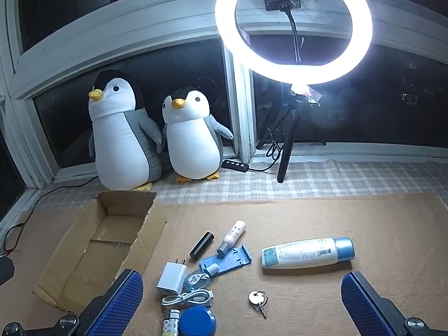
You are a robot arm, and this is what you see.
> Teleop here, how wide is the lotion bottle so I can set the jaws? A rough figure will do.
approximately 44mm
